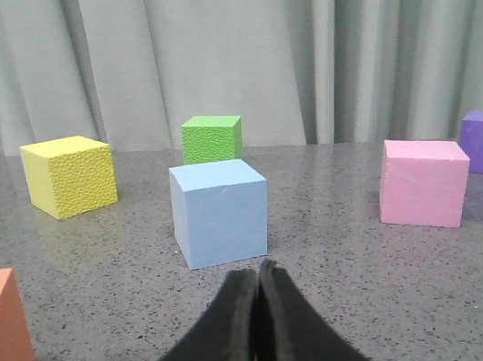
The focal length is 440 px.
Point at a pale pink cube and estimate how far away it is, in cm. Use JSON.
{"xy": [424, 172], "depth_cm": 35.8}
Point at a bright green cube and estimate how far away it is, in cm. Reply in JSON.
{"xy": [212, 136], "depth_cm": 49.7}
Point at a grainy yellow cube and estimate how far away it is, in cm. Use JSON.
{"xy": [70, 177], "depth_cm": 40.4}
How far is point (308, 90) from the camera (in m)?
0.639
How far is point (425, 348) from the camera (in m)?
0.234
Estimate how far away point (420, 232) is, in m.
0.363
